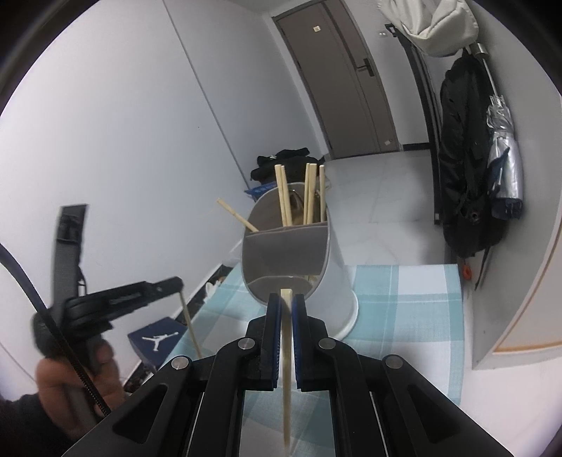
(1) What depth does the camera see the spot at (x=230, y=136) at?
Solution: 50.3 inches
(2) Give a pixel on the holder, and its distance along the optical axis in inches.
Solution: (x=288, y=253), 9.8 inches
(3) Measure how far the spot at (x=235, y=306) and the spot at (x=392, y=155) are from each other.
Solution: 87.0 inches
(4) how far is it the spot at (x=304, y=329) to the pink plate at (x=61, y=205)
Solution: I don't see the pink plate anywhere in the frame.
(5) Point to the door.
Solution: (x=348, y=77)
